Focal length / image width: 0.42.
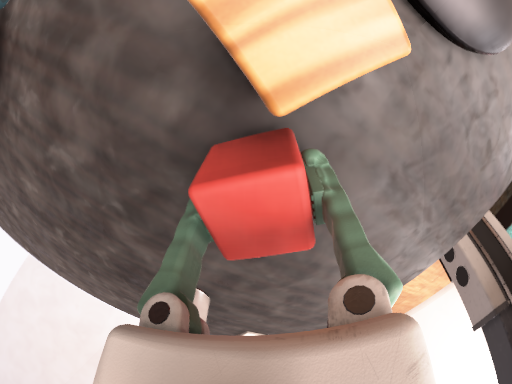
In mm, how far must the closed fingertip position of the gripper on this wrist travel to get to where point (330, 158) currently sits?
50

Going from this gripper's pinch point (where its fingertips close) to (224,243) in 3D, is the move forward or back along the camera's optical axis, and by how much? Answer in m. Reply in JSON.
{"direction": "back", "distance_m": 0.033}

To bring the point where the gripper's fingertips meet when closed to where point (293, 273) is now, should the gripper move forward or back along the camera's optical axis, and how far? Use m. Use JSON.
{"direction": "forward", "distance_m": 0.085}

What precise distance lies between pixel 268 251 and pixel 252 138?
60 mm

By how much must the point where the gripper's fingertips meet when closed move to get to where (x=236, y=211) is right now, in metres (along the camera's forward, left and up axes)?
(-0.046, 0.012, -0.015)

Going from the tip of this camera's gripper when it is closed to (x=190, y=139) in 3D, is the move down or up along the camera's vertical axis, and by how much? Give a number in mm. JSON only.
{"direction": "up", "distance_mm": 28}

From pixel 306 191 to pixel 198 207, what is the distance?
4.6cm

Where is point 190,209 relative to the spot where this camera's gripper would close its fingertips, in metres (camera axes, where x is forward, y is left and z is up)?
(-0.022, 0.040, -0.017)

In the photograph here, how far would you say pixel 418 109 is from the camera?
112mm

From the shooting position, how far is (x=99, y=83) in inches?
4.29

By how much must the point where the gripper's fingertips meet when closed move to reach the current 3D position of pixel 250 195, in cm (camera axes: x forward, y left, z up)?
(-5.1, 0.6, -0.9)

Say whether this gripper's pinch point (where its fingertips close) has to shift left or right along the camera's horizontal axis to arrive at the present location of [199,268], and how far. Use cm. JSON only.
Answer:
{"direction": "left", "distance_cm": 3.1}

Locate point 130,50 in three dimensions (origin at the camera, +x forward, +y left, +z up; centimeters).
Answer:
(9.8, 8.0, 9.0)

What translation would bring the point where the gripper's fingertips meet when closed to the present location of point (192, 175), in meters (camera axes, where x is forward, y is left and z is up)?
(0.017, 0.051, 0.005)

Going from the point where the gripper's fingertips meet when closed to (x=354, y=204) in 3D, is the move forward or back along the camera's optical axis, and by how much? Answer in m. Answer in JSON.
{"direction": "forward", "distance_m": 0.027}

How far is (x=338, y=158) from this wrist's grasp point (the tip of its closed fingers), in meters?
0.056

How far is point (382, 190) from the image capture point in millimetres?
153

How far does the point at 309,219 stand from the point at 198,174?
5.4 cm

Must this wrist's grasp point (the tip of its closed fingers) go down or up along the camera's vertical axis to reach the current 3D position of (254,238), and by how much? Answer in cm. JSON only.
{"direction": "down", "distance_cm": 2.9}

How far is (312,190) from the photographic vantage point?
0.096 m
